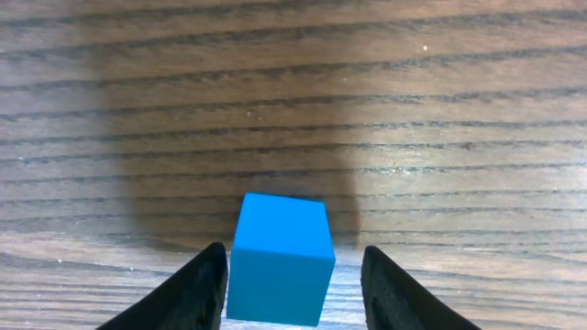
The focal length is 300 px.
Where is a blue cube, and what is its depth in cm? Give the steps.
Position in the image: (282, 257)
Edge pixels: (231, 254), (333, 267)
Span in the image = √((333 − 231)² + (267 − 254)²) = 103 px
True span ≈ 2.6 cm
Depth = focal length × true span / span in the image = 300 × 2.6 / 103 = 7.6 cm
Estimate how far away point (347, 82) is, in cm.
8.4
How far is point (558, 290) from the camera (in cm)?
11.8
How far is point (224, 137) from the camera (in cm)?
8.9
